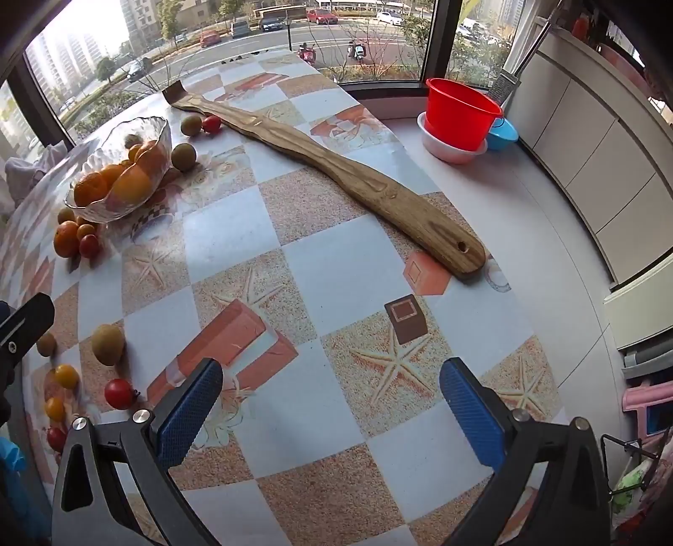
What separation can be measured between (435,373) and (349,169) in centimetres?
14.7

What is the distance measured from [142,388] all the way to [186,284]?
0.078 m

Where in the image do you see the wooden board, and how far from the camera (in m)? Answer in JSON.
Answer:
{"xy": [337, 168], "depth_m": 0.173}

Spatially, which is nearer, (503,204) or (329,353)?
(329,353)

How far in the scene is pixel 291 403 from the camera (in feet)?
0.418

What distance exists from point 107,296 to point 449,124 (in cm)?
112.3

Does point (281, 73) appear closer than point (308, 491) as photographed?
No

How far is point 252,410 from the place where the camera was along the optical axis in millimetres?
126

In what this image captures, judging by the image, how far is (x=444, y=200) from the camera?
0.175m

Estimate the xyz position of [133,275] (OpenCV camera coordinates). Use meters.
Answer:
(-0.152, -0.009, 0.158)

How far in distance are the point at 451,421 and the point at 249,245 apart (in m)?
0.166

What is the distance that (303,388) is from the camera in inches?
5.14

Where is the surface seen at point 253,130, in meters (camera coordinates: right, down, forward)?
(-0.070, -0.144, 0.199)

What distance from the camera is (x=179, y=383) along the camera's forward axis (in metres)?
0.130

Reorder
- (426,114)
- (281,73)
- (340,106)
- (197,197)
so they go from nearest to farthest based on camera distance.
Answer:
(197,197)
(340,106)
(281,73)
(426,114)

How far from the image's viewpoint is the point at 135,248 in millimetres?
168

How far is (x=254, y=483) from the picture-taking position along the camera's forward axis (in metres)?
0.109

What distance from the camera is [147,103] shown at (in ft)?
0.890
